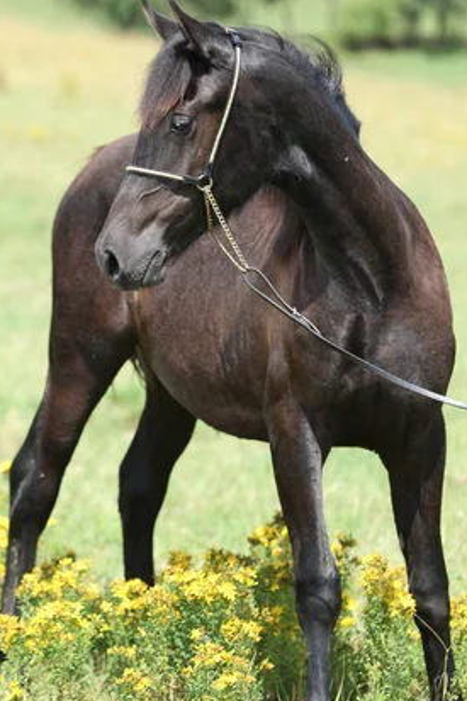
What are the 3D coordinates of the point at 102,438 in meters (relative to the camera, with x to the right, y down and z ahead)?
(-1.00, 0.68, 20.94)

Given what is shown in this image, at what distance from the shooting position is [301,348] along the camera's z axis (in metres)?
9.32

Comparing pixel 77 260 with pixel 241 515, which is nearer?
pixel 77 260

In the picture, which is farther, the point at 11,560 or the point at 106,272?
the point at 11,560

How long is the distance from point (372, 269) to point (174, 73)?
1070mm

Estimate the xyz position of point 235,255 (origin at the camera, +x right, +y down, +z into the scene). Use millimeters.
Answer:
(6, -360, 10322)

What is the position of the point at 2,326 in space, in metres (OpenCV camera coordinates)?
(-2.54, -0.26, 30.00)

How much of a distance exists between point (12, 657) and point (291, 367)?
1.63 m

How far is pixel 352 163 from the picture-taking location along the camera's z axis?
9.28 meters

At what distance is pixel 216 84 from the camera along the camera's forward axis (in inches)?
345

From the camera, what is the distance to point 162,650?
31.8 ft

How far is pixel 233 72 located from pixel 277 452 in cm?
139

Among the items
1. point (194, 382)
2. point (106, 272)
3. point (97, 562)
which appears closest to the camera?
point (106, 272)

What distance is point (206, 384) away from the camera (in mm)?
10710

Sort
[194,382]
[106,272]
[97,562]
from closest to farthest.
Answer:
[106,272] → [194,382] → [97,562]

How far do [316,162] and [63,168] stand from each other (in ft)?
133

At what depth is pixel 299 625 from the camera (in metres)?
10.3

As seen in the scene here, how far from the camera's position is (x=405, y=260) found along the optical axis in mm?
9431

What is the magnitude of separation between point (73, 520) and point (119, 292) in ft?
14.2

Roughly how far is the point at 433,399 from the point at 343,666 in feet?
5.13

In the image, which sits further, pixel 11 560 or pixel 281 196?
pixel 11 560

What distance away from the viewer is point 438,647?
9882mm

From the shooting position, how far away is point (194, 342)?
10819 mm
